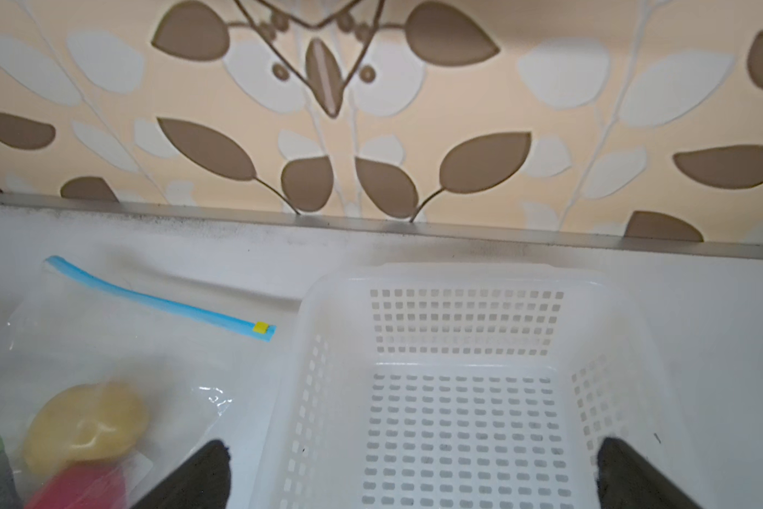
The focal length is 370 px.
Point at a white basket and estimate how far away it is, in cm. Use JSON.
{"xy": [464, 380], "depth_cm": 35.4}
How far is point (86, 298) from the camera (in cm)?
43.0
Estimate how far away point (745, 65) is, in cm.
31.6
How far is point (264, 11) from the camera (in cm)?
32.9
